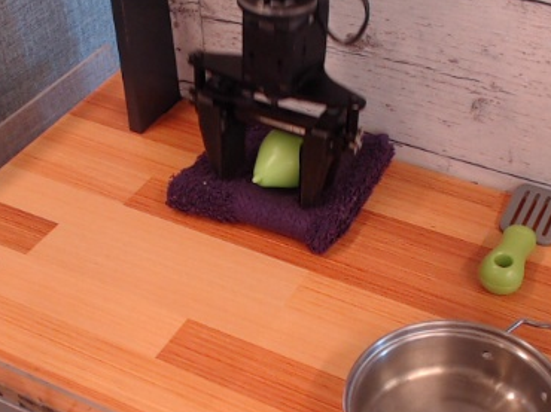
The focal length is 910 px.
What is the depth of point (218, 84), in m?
0.49
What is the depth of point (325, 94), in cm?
46.7
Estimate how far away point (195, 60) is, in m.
0.49
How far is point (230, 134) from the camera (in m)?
0.51
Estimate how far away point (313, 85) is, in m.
0.47
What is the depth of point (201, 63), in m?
0.48
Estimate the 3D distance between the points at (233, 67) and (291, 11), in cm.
6.0
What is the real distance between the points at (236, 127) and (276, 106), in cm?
3.4
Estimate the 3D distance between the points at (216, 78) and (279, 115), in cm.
4.3
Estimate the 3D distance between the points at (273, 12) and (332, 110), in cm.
6.5
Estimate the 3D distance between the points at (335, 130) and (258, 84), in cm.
4.7
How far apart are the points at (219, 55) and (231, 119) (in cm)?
3.5
